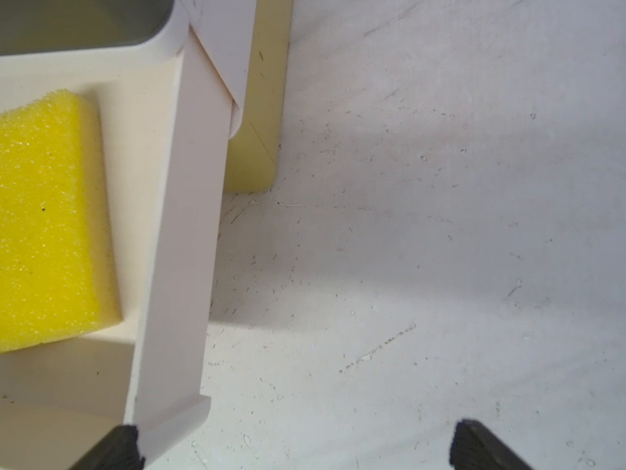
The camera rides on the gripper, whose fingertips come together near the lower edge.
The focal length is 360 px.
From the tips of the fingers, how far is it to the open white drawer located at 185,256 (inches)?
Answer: Around 3.2 inches to the open white drawer located at 185,256.
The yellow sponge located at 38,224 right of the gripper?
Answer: no
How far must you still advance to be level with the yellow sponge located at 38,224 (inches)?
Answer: Close to 3.8 inches.
